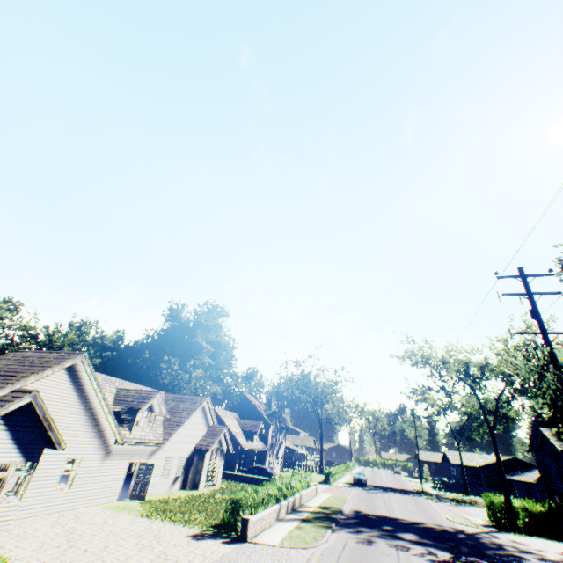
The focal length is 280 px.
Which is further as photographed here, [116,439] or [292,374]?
[292,374]

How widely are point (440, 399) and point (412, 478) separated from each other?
27181mm

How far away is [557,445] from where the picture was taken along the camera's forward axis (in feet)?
94.8

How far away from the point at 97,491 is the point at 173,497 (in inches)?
245

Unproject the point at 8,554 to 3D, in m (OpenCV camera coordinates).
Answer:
(-9.73, 9.73, 10.02)

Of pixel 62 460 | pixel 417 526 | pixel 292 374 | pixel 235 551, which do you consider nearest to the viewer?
pixel 235 551

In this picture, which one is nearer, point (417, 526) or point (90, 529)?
point (90, 529)

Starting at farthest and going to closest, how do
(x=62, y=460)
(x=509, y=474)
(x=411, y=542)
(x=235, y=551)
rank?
(x=509, y=474) → (x=411, y=542) → (x=62, y=460) → (x=235, y=551)

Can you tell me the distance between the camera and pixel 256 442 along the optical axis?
135 feet

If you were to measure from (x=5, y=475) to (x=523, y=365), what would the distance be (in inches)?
832

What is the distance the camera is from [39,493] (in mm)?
14289

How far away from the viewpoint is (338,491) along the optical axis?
1345 inches

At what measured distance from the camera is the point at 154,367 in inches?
2490

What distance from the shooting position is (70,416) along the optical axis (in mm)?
15992

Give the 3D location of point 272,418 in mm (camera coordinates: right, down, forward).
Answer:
(-1565, 23173, 47688)

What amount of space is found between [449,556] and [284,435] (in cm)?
4173

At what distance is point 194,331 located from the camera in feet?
243

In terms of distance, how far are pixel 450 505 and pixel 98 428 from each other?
3992cm

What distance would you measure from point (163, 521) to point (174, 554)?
5.03 meters

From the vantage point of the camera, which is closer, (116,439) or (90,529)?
(90,529)

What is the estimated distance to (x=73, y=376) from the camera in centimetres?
1623

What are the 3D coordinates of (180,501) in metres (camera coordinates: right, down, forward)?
(-7.26, 15.88, 20.28)

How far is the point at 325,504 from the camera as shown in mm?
25062
